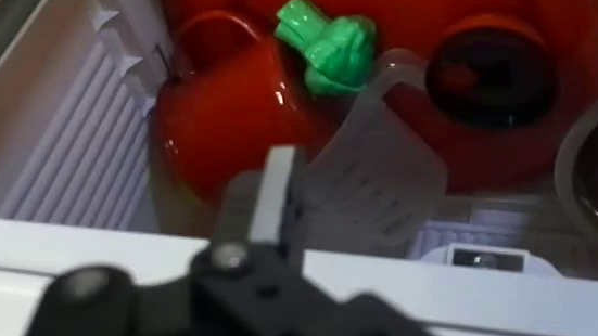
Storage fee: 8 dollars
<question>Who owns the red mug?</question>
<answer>The photo can't tell me that.</answer>
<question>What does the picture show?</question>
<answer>A dark gripper is over a white drawer or rack holding red items including a mug, a crumpled-looking green object, and a translucent spatula-like item.</answer>
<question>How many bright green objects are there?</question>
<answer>Just one.</answer>
<question>Camera-to-red mug at (230, 113) range?</question>
<answer>Close to 452 mm.</answer>
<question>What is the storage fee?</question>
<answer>8 dollars.</answer>
